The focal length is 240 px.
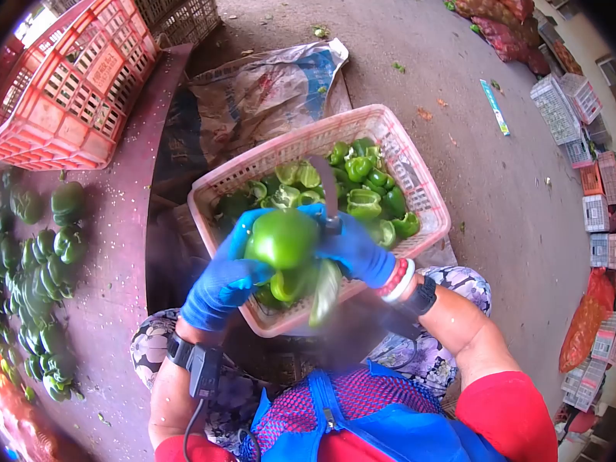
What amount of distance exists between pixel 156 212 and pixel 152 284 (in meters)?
0.23

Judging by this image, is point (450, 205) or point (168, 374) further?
point (450, 205)

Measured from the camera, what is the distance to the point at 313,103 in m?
0.77

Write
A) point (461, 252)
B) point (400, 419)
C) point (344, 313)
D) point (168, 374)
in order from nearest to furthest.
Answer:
point (400, 419), point (168, 374), point (344, 313), point (461, 252)

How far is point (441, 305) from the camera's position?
275 mm

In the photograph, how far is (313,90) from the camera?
2.557ft

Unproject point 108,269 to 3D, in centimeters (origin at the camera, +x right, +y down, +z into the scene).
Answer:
(-39.5, 6.7, 34.1)

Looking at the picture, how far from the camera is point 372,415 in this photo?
182mm

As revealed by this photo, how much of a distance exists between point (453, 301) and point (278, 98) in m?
0.81

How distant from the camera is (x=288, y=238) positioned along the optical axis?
0.23m

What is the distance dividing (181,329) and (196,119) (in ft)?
2.39

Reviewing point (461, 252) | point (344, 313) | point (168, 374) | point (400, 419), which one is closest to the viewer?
point (400, 419)

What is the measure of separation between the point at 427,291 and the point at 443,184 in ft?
2.34

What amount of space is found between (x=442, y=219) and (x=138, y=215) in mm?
653

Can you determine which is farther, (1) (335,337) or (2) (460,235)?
(2) (460,235)

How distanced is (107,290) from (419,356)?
1.984 feet

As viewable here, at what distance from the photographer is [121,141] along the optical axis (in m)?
0.36

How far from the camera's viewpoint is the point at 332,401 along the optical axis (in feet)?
0.73

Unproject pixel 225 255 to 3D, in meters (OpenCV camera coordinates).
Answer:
(-0.090, 0.026, 0.249)

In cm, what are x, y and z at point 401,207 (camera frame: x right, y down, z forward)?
(25.2, -6.8, 60.9)

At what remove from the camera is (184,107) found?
0.69 m

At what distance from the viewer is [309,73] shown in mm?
787
